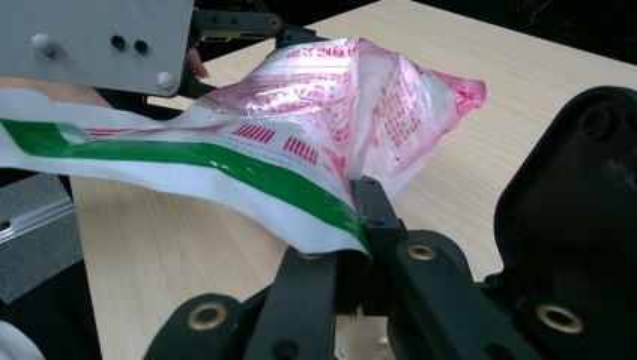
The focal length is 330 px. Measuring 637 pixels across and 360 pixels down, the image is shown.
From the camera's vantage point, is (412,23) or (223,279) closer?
(223,279)

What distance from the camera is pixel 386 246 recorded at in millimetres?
80

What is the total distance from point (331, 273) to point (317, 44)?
145 millimetres

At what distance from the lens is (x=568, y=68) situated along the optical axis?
397 millimetres

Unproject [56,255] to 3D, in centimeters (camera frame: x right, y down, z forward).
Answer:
(-83.5, 24.3, 103.3)

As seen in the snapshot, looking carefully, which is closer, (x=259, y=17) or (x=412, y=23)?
(x=259, y=17)

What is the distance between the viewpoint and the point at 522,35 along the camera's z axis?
470 mm

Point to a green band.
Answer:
(209, 161)

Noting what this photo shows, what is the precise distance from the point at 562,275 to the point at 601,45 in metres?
1.888

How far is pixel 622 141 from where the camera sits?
0.086 metres

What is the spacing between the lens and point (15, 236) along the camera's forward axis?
1101 millimetres

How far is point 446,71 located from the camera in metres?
0.417

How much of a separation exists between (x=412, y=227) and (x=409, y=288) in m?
0.200

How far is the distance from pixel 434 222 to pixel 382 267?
193 mm

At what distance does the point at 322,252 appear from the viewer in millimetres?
74

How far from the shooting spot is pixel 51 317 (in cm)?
29.3

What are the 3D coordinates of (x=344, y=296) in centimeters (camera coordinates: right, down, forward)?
(0.7, 2.9, 8.0)

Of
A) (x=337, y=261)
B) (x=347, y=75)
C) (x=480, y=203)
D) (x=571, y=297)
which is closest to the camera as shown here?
(x=337, y=261)
